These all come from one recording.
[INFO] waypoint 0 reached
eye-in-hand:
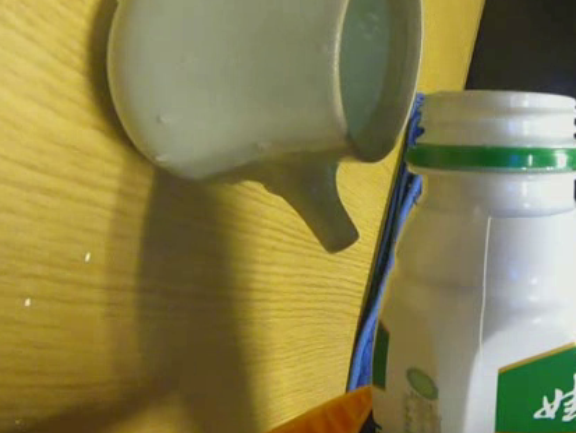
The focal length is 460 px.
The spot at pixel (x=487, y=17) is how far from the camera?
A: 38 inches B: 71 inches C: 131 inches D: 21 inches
D: 21 inches
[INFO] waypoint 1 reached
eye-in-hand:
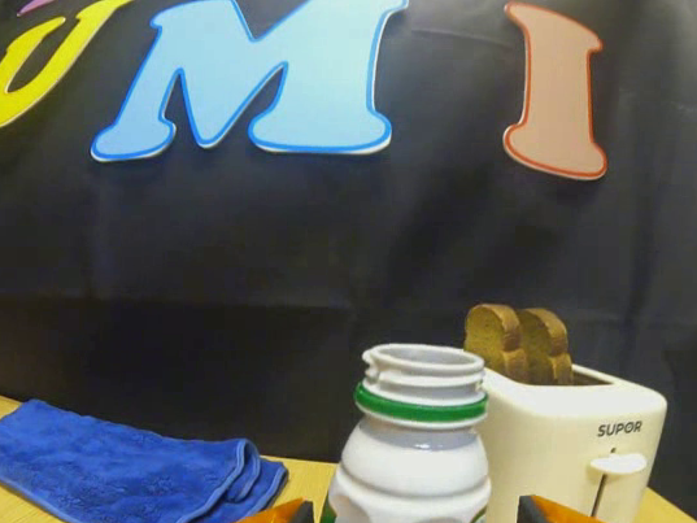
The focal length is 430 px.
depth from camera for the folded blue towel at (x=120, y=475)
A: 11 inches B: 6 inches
A: 11 inches
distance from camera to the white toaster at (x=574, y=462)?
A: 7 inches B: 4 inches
A: 7 inches
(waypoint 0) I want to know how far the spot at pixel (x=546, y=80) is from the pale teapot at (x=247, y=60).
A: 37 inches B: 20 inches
B: 20 inches
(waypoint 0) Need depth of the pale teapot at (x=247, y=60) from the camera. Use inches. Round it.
3 inches.
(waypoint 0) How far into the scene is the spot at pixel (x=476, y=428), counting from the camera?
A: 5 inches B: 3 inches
B: 3 inches
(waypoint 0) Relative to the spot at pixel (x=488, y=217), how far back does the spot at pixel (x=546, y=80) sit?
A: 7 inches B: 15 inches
B: 15 inches
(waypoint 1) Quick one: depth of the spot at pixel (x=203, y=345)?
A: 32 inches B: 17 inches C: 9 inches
B: 17 inches
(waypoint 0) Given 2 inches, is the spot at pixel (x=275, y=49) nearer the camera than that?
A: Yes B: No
B: No
